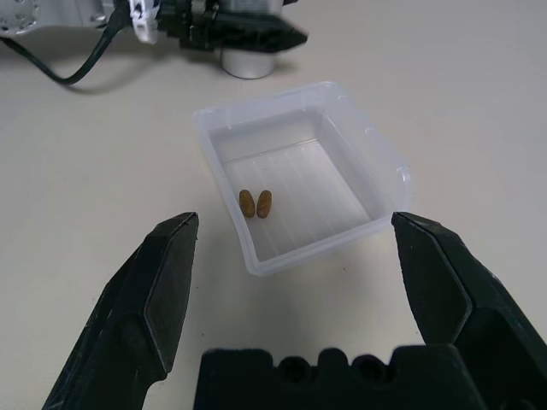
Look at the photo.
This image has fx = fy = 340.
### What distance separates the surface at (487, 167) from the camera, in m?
0.258 m

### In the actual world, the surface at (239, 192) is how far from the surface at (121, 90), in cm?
16.0 cm

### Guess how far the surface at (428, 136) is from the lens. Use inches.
10.9 in

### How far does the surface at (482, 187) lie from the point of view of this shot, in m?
0.246 m

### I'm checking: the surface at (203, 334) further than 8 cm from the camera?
yes

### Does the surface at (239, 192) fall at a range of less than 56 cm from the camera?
yes

